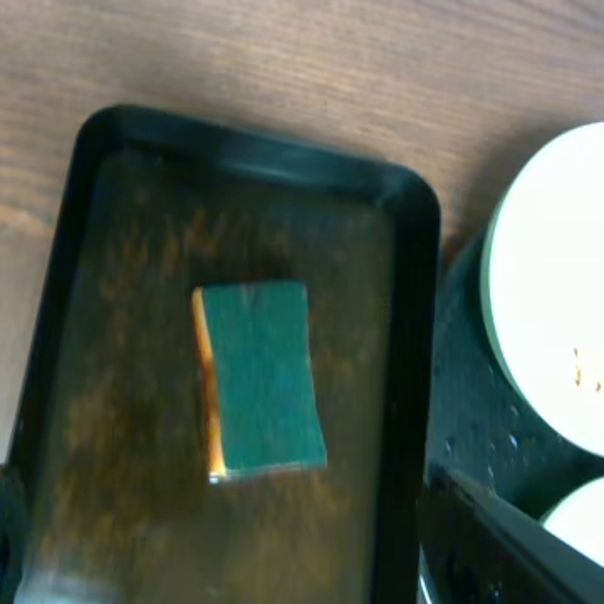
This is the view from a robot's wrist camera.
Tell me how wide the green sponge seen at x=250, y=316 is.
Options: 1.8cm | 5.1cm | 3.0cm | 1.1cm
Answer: 5.1cm
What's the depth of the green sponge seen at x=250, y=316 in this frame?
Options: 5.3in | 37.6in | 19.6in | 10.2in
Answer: 10.2in
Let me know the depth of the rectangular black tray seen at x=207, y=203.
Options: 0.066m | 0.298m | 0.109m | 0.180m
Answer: 0.298m
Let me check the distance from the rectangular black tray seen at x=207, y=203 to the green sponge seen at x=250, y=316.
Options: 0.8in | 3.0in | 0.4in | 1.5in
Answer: 3.0in
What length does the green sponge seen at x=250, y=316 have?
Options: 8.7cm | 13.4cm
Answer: 8.7cm
